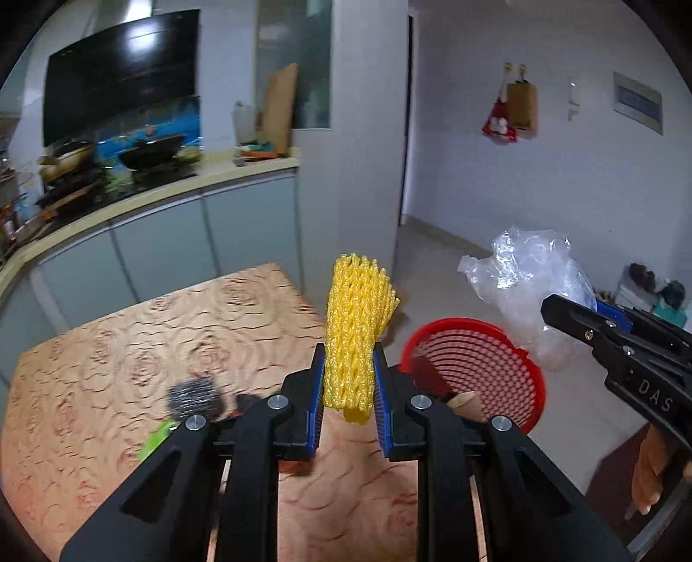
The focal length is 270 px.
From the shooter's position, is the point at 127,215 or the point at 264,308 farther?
the point at 127,215

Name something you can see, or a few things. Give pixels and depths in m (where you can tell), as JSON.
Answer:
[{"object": "yellow foam fruit net", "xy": [357, 328]}, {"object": "dark steel scourer", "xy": [195, 396], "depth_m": 0.210}, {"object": "basket", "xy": [476, 368], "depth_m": 0.391}, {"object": "table", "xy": [130, 346], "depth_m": 0.291}]

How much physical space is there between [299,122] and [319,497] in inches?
42.24

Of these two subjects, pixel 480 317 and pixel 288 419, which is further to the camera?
pixel 480 317

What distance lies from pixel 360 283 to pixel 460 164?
208.1 cm

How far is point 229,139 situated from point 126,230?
2.668 ft

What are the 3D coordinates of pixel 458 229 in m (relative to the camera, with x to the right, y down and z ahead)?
(0.931, -0.478, 2.028)

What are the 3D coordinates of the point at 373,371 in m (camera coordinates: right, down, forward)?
(0.012, 0.035, 0.108)

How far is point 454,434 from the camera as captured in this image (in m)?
0.06

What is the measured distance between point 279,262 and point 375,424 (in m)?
1.00

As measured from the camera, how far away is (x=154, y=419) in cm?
21.2

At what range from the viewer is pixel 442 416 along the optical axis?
0.227 ft

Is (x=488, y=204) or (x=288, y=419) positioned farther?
(x=488, y=204)

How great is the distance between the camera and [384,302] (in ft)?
0.44

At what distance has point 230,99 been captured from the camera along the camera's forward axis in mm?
1062

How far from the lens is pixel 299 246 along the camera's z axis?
1.17 m

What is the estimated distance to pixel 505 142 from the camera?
1.39 meters

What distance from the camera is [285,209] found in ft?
3.41
